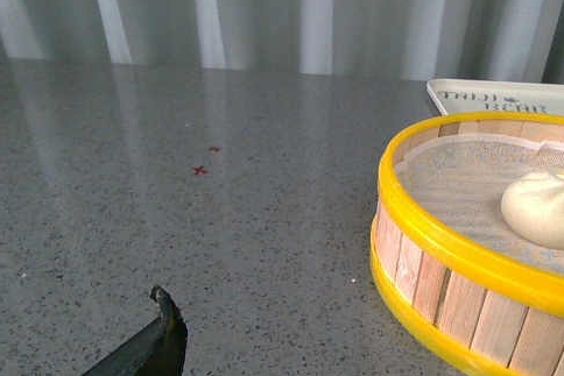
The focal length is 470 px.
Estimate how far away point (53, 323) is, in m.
0.242
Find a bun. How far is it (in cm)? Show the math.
Pixel: (552, 208)
Edges: (554, 168), (554, 248)
Size in pixels = 248 - 168 = 80 px
Actual size ≈ 4.8 cm
Depth = focal length · actual size / size in pixels = 470 · 4.8 / 80 = 28.2 cm
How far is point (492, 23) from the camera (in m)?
0.676
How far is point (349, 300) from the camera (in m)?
0.267
